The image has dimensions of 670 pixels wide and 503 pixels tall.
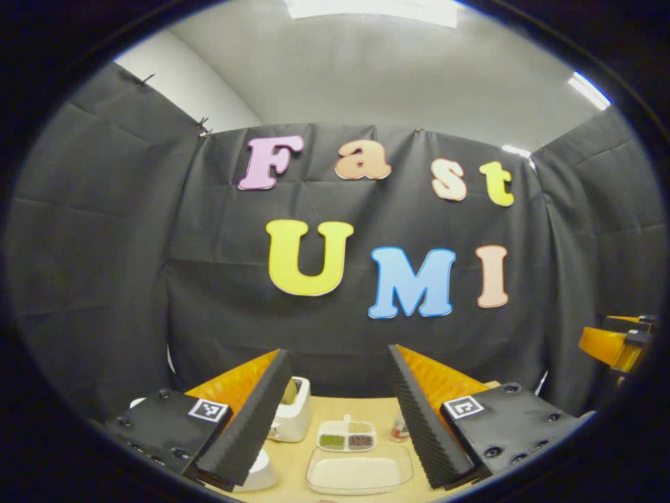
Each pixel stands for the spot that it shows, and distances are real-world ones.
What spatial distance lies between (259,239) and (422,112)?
2.294 meters

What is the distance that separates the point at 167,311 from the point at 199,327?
19.0 centimetres

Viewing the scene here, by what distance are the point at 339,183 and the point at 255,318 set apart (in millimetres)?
716

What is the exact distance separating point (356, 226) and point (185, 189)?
866mm

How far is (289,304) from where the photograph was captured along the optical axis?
0.830 m

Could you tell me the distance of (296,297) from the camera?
0.834m

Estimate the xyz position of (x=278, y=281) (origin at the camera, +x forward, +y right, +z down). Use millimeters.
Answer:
(837, -218, 130)

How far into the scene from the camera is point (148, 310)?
2.199ft

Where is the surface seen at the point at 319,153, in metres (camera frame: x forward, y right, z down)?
(0.922, -0.067, -0.506)

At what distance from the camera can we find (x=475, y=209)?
2.666 ft

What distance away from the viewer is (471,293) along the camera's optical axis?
0.769 m

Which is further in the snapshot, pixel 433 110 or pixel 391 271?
pixel 433 110

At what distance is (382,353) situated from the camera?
806 millimetres

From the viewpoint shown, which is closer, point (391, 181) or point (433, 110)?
point (391, 181)

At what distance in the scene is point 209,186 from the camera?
35.41 inches

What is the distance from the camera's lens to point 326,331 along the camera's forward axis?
2.688 ft
